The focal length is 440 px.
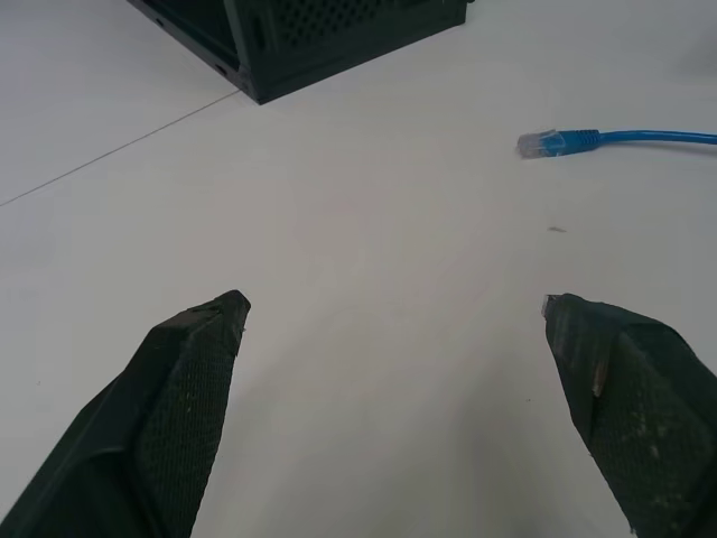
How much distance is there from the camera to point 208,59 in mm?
319

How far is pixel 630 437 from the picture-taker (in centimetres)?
6.9

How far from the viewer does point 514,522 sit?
89mm

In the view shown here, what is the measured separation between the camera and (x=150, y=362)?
0.223 feet

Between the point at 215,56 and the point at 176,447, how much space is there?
0.302 meters

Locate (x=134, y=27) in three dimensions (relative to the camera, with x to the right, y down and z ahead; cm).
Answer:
(-19.8, -21.9, 38.8)

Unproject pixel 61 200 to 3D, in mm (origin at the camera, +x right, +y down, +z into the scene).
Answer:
(-156, -38, 230)

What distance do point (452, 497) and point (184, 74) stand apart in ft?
1.080

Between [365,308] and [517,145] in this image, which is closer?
[365,308]

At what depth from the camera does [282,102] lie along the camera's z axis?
285mm

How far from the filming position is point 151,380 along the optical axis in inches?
2.52

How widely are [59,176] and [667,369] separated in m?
0.287

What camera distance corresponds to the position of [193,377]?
7.2 centimetres

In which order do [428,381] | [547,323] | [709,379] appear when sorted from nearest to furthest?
[709,379] → [547,323] → [428,381]

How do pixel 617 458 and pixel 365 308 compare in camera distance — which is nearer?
pixel 617 458

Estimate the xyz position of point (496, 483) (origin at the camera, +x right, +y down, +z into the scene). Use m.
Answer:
(0.032, 0.049, 0.102)

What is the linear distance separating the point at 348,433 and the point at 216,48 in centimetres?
28.2

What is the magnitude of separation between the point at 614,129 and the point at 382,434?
0.673ft

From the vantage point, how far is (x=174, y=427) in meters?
0.065

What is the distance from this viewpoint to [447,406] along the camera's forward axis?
13.4 cm

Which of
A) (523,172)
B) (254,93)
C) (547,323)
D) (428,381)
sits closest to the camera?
(547,323)

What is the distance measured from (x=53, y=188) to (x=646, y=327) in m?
0.275

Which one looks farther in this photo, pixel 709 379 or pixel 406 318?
pixel 406 318
